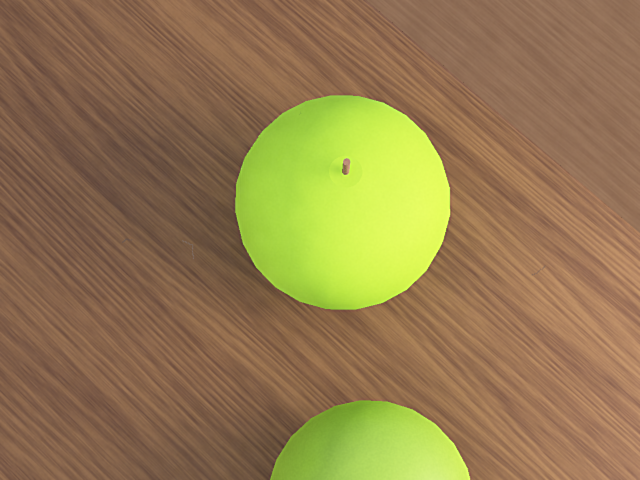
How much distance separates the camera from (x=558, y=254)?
0.45m

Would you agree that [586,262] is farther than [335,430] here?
Yes

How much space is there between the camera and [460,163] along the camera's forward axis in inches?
18.05

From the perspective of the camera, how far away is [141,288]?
0.44 meters

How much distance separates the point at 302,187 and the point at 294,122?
27mm

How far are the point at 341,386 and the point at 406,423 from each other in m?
0.06

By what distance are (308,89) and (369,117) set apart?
8.0cm

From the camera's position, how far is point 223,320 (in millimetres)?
440

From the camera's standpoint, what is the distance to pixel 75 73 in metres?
0.47

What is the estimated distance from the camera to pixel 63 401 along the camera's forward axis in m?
0.43

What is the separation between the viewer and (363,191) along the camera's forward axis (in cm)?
38.0

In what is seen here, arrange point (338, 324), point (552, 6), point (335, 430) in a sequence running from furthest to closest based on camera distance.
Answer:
point (552, 6) → point (338, 324) → point (335, 430)

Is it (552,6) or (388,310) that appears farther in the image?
(552,6)

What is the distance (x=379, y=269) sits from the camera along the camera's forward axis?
387mm

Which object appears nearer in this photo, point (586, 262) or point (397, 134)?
point (397, 134)

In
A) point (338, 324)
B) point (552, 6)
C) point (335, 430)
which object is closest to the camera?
point (335, 430)

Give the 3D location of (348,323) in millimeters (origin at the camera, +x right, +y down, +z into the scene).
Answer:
(11, 33, 441)

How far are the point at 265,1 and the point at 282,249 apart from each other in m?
0.14

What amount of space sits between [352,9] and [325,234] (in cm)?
13.6

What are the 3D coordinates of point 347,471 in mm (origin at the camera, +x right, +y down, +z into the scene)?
(9, 74, 363)

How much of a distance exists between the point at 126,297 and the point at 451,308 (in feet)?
0.42

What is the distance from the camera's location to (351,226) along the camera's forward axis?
1.243 ft

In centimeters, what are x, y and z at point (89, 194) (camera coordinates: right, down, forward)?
(-9.3, -1.8, 45.3)
